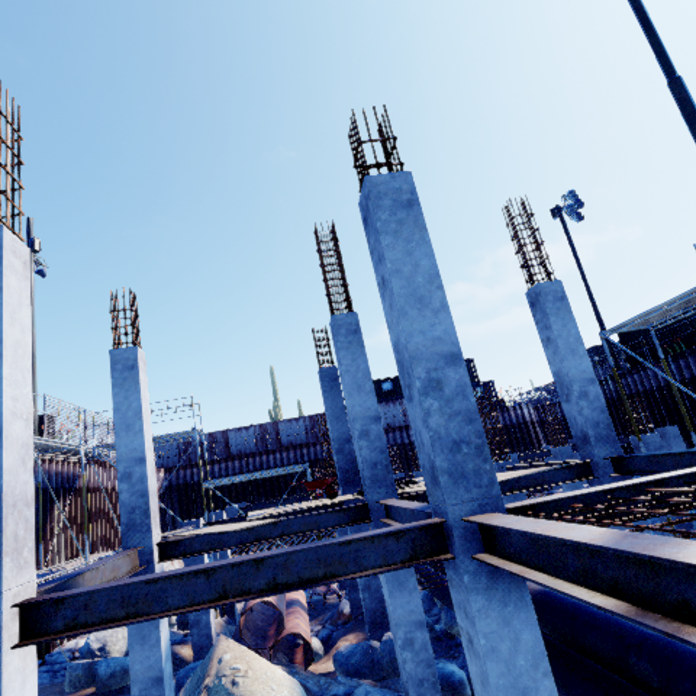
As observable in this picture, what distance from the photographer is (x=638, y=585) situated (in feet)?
8.95

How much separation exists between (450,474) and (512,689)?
198 centimetres

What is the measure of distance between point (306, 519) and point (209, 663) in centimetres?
356

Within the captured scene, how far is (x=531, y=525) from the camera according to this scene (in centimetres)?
377

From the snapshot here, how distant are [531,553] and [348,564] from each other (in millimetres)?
1868

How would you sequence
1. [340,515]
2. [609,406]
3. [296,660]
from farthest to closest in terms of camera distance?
1. [609,406]
2. [296,660]
3. [340,515]

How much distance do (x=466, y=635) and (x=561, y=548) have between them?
7.17 feet

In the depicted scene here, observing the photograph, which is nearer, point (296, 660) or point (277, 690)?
point (277, 690)

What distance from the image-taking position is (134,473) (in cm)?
915

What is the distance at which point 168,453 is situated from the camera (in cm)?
3477

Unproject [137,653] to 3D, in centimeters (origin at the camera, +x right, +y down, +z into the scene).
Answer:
(-395, 569, 829)

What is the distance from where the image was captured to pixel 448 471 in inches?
196

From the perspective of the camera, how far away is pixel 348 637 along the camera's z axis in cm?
1625

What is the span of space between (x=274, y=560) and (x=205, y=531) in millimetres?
5525

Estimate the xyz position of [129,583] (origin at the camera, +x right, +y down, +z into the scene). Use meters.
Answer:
(-2.17, 2.33, 4.40)

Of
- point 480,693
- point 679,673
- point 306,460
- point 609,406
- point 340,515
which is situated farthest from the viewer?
point 306,460

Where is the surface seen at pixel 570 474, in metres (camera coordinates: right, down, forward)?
(4.78, 2.78, 10.57)

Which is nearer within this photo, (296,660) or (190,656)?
(190,656)

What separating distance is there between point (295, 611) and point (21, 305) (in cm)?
1409

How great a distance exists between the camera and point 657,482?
552 cm

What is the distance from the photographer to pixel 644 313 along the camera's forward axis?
12296 mm

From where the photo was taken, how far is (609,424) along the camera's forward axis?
1071 cm

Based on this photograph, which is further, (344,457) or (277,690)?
(344,457)
